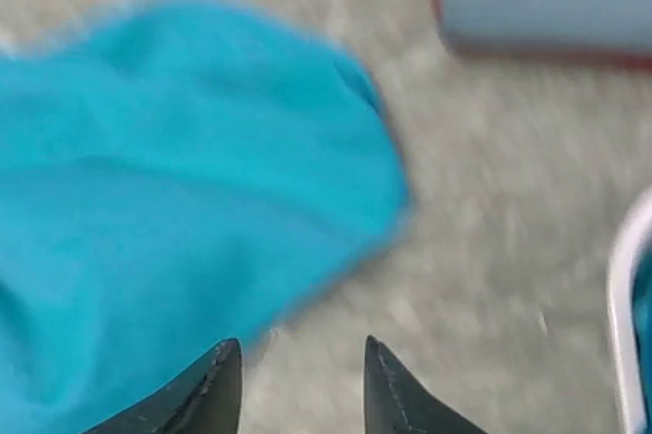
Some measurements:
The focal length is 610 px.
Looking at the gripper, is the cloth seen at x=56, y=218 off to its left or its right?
left

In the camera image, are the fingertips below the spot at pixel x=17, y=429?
no

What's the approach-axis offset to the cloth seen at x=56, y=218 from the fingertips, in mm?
230 millimetres

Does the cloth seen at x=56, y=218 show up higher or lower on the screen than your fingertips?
higher

